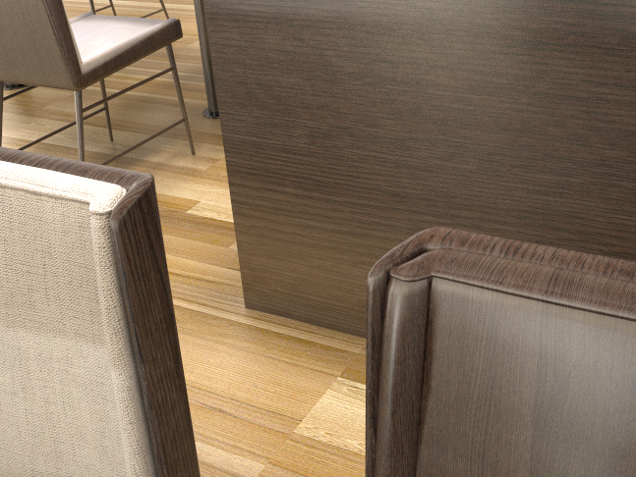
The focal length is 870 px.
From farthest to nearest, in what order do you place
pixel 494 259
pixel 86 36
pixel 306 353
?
pixel 86 36, pixel 306 353, pixel 494 259

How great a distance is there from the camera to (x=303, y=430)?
1755 millimetres

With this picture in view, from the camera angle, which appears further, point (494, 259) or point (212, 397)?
point (212, 397)

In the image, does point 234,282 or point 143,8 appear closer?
point 234,282

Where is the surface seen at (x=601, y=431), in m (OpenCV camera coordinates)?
(0.15, 0.10, 0.48)

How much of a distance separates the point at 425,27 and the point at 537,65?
218mm

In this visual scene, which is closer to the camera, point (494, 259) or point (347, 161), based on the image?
point (494, 259)

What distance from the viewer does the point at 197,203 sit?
8.86 ft

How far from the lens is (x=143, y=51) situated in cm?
270

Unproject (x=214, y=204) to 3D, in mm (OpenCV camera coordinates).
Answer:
(-317, -105, 2684)

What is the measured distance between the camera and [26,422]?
75 centimetres

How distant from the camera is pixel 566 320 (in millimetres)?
474

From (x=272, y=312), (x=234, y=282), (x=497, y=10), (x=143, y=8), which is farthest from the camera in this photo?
(x=143, y=8)

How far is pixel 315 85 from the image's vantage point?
1756 mm

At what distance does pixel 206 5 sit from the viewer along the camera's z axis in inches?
70.8

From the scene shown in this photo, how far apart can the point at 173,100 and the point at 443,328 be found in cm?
320

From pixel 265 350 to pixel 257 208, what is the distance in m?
0.32

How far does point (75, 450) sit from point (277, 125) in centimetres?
119

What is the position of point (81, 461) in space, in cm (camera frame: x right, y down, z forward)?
(-20, 18, 74)

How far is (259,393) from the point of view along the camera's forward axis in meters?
1.87

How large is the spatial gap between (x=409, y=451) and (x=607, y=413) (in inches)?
5.2

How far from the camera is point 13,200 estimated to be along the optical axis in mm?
673

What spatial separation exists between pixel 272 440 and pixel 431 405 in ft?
4.07
